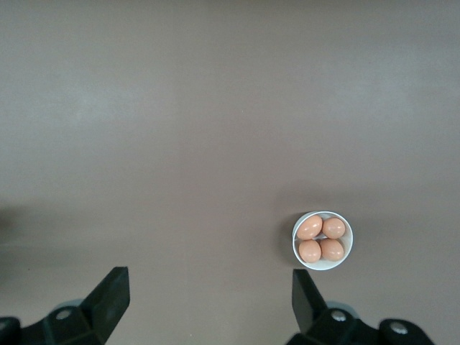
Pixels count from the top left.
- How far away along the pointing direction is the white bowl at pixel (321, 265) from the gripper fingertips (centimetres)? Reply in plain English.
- Projected onto the approach axis, the distance from the fingertips to the white bowl at pixel (321, 265) comes to 36.0 centimetres.
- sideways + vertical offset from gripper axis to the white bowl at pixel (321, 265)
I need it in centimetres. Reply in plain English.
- The sideways and vertical offset from the gripper's axis to the white bowl at pixel (321, 265) is 19.0 centimetres to the right and 16.3 centimetres down.
